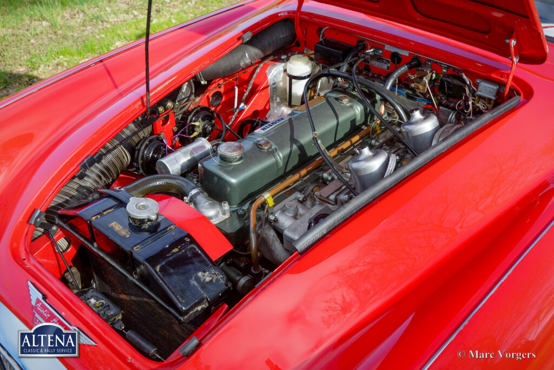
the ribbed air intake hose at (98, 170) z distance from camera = 1.6m.
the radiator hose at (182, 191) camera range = 1.6m.
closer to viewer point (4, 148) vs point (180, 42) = Point (4, 148).
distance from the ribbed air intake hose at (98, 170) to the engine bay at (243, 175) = 0.4m.
